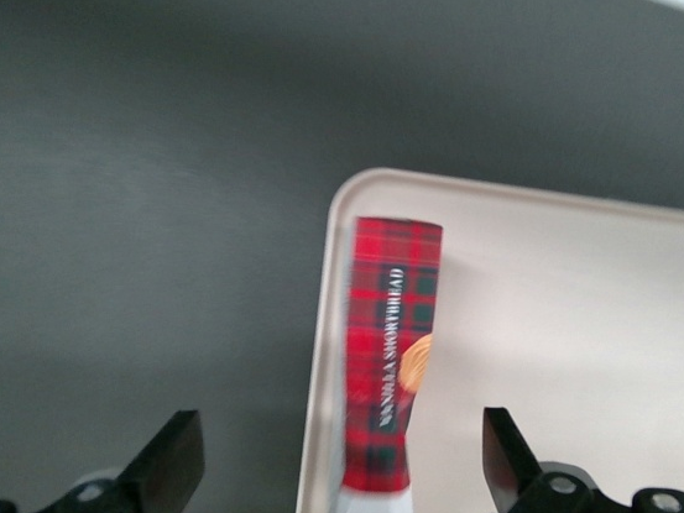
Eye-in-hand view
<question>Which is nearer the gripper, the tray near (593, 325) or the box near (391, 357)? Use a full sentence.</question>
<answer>In the comparison of the box and the tray, the gripper's nearest is the box.</answer>
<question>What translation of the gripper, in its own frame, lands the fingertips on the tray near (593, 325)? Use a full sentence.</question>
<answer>Move the gripper 6.5 inches to the right, 0.9 inches down and 6.6 inches forward.</answer>
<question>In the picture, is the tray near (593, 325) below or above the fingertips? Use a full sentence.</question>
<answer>In the picture, the tray near (593, 325) is above the fingertips.</answer>
